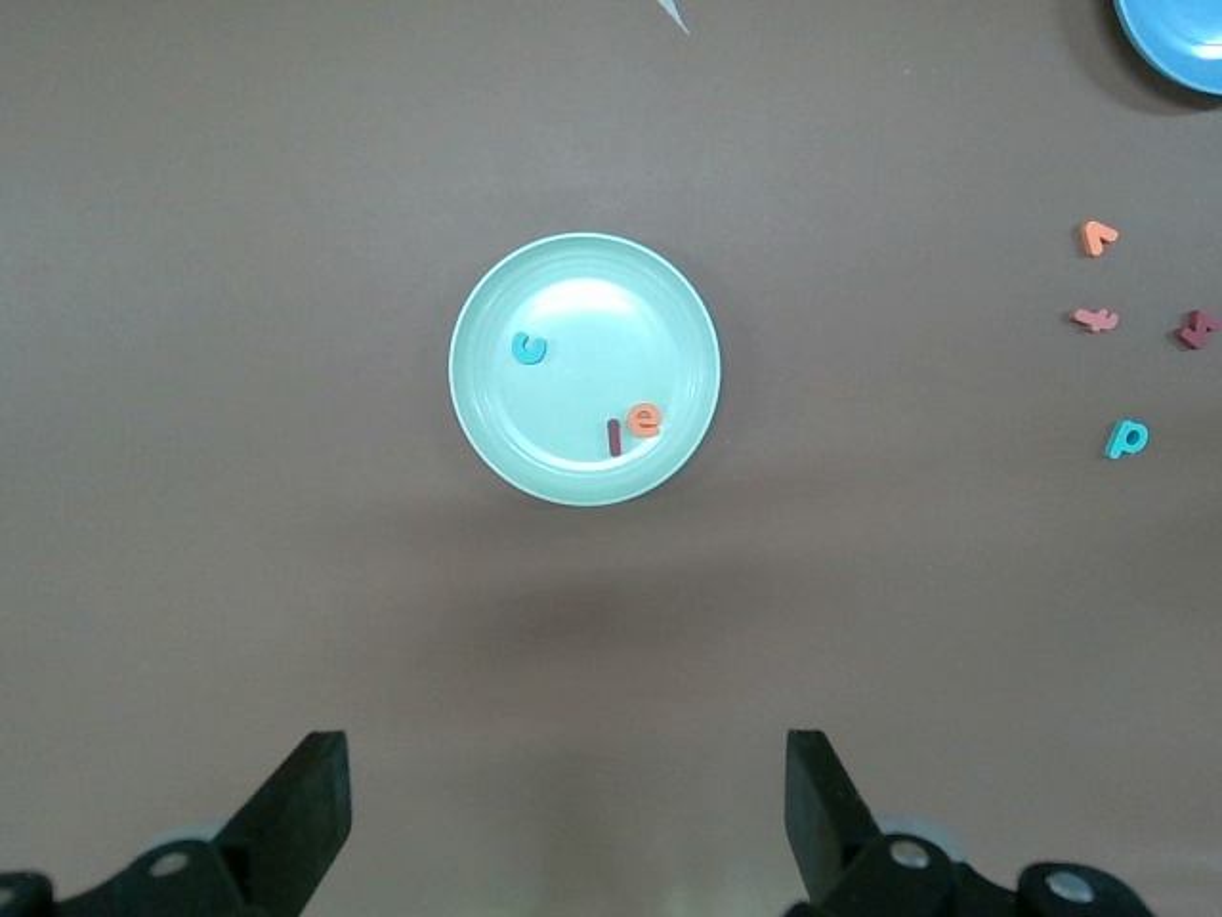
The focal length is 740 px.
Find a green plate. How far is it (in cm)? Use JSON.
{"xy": [575, 295], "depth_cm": 54.7}
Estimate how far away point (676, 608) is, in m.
0.599
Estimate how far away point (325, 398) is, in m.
0.565
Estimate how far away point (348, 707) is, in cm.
61.2
